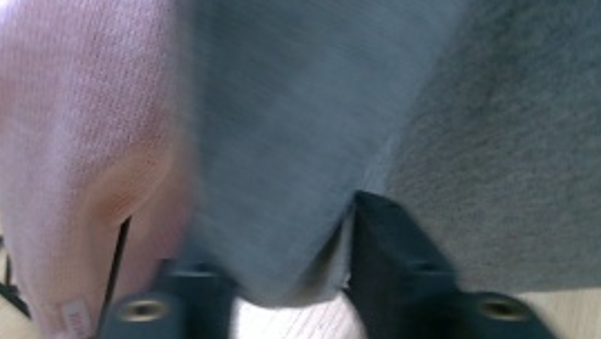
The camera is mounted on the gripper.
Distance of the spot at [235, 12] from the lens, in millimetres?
76
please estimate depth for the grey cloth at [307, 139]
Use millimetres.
87
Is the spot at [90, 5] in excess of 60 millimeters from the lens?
yes
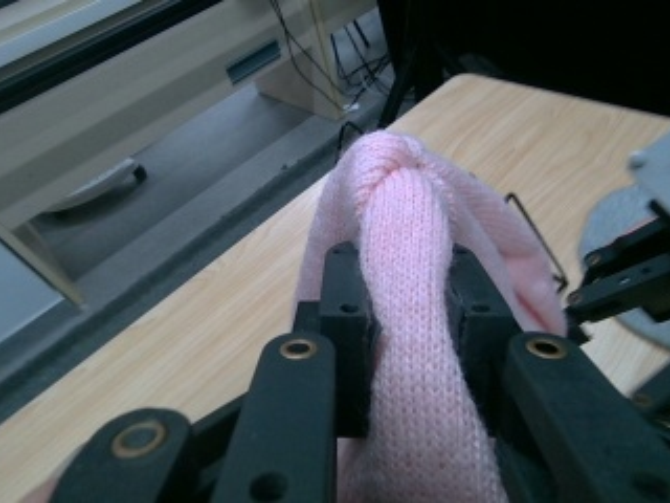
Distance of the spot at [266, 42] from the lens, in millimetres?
1506
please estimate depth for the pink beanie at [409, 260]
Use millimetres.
88
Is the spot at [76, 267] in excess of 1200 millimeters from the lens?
yes
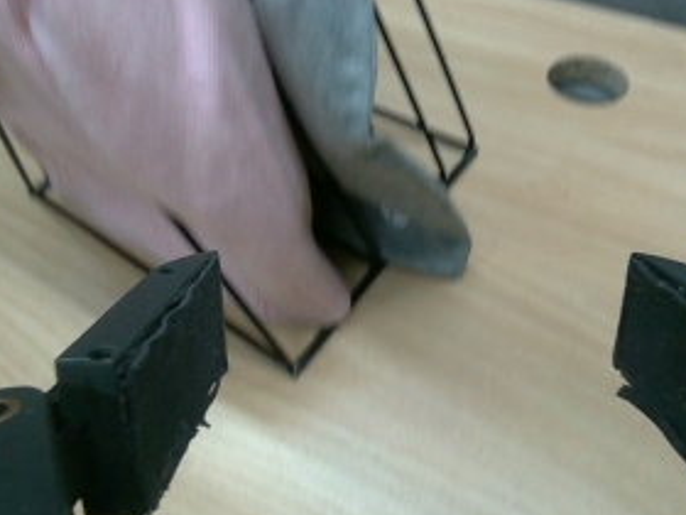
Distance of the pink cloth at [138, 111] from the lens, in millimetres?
163
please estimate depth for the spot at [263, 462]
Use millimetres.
206
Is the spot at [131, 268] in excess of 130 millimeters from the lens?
yes
